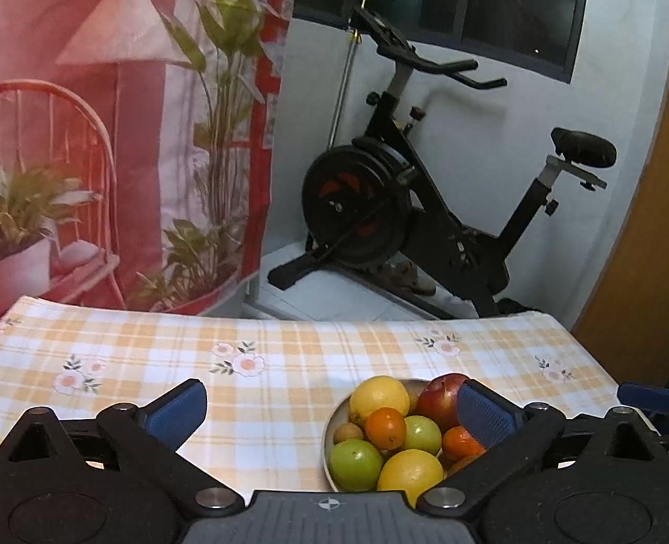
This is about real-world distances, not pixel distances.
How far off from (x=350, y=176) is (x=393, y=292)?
1.577 ft

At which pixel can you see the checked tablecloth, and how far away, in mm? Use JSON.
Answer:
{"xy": [182, 355], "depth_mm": 421}

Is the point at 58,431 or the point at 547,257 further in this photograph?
the point at 547,257

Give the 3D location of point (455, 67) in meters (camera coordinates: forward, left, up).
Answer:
(0.884, -0.316, 0.538)

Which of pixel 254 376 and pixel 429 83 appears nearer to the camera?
pixel 254 376

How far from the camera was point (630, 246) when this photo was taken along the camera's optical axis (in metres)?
0.675

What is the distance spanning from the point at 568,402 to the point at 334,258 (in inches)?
47.35

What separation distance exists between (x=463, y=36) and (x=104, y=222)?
1492 mm

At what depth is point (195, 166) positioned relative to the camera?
76.1 cm

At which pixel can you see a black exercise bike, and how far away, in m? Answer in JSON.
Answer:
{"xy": [416, 214], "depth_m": 1.326}

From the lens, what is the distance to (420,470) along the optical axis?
27.8cm

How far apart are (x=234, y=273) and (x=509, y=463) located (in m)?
1.008

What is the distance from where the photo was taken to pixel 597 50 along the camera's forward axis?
955 mm

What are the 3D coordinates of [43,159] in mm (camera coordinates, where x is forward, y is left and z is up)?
(431, 419, 170)

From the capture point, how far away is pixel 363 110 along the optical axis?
1.570 metres

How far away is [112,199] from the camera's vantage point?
59.0cm

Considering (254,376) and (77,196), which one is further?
(77,196)

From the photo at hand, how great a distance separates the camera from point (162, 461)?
0.223 feet

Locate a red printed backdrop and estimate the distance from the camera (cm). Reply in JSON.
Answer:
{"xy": [52, 147], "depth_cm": 43.6}

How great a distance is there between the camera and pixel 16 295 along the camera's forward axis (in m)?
0.444

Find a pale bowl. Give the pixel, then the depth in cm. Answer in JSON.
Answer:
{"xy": [327, 451], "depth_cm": 31.8}
